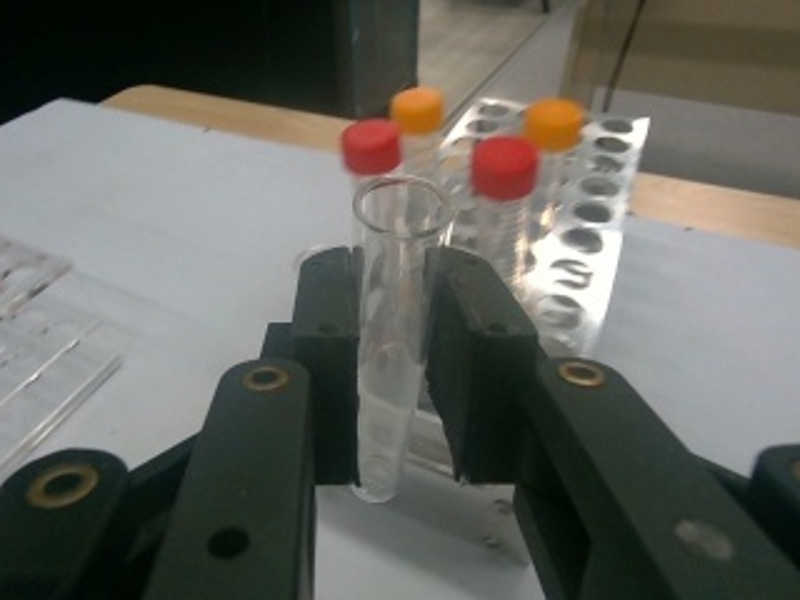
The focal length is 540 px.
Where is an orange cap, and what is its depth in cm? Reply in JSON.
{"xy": [416, 106], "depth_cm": 21.3}
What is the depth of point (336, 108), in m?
1.61
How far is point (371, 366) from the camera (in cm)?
9.2
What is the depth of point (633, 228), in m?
0.36
